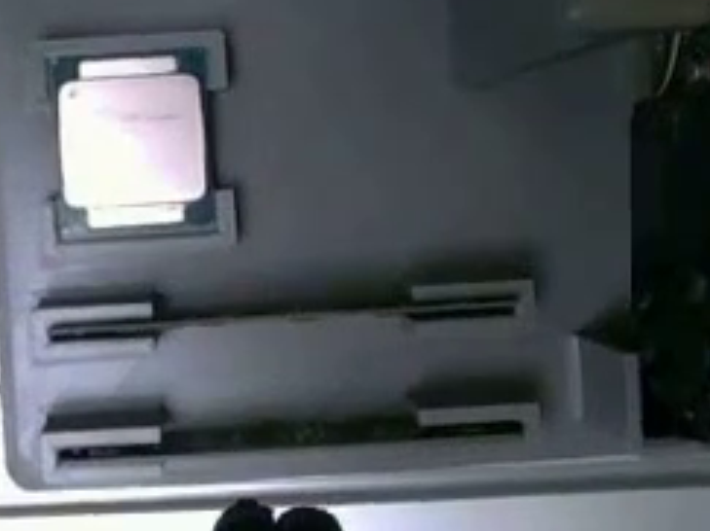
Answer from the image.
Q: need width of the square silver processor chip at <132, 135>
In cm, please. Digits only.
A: 4.3
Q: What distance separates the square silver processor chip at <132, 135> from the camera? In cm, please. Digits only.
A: 33.6
